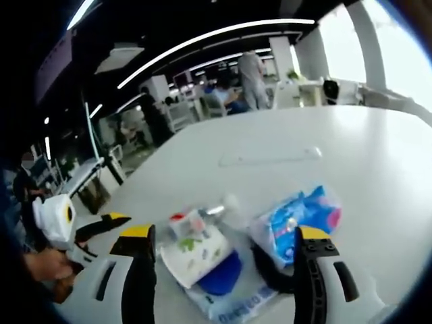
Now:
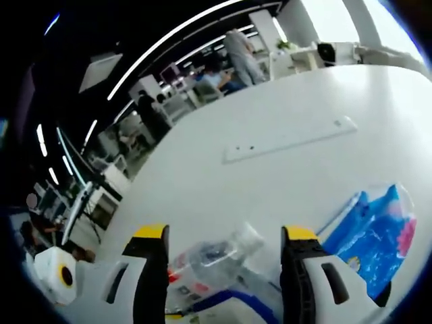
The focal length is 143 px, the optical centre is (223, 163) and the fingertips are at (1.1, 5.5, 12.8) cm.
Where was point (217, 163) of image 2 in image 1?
[212, 165]
